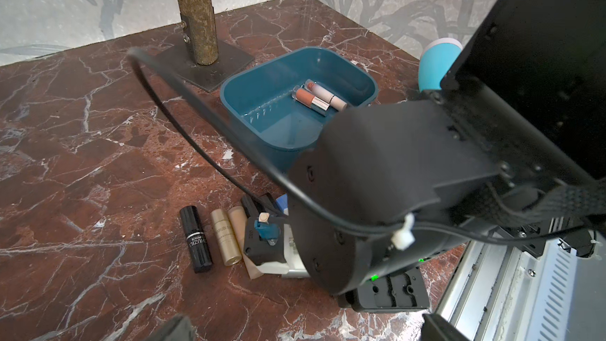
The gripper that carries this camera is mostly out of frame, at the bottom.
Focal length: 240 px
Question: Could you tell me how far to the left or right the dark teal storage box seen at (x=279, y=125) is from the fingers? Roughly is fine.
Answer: 4 cm to the left.

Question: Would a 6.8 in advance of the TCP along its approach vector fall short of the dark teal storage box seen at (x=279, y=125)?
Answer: Yes.

